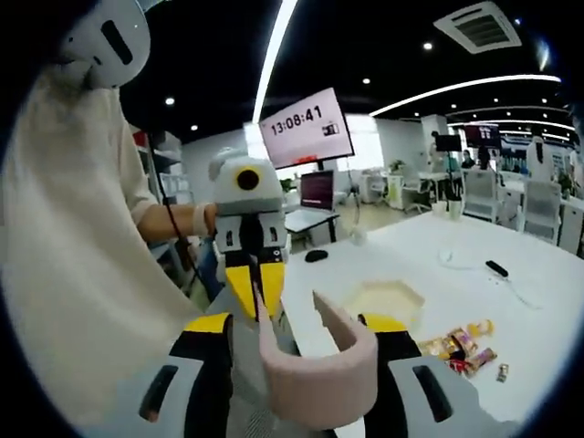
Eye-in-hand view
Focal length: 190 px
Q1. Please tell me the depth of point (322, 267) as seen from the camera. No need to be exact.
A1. Relative to the camera, point (322, 267) sits at a depth of 0.7 m.

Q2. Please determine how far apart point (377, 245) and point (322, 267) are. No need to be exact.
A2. Measured in 3D, the distance from point (377, 245) to point (322, 267) is 0.3 m.

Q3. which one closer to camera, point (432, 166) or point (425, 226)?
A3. Of point (432, 166) and point (425, 226), the lower depth value goes to point (425, 226).

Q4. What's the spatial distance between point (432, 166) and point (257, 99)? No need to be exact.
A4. Between point (432, 166) and point (257, 99), the distance is 3.9 m.

